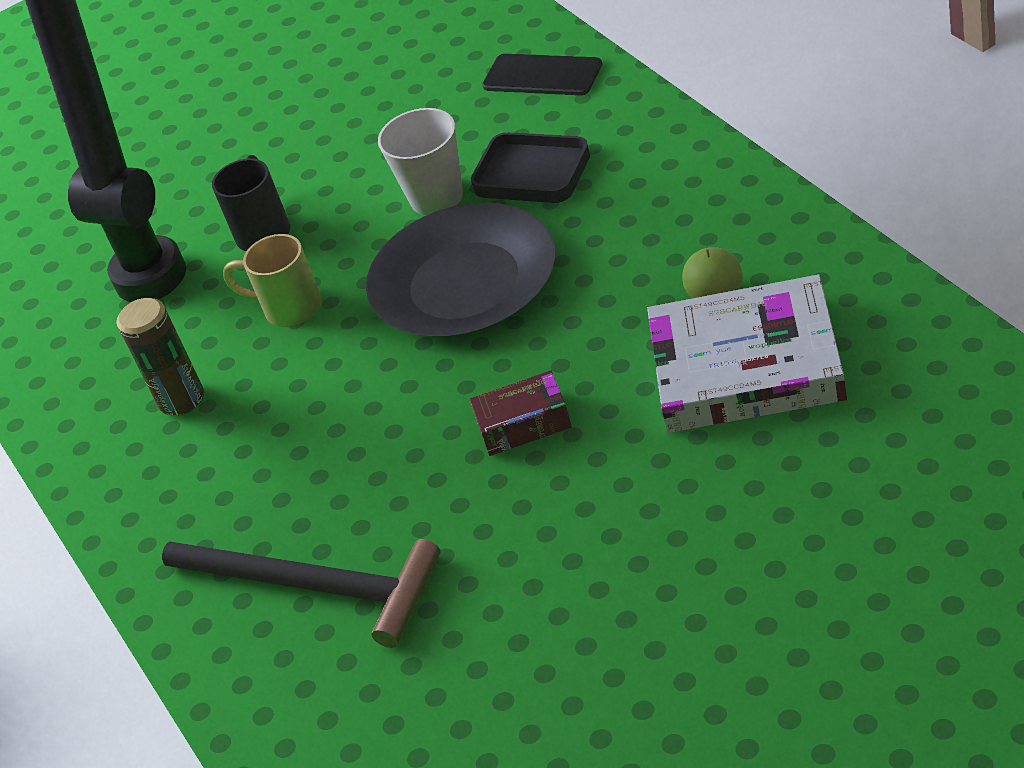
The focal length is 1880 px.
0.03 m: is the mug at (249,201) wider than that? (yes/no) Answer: Yes
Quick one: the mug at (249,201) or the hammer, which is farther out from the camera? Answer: mug
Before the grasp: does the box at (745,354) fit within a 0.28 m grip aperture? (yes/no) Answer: Yes
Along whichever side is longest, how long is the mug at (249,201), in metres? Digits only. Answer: 0.10
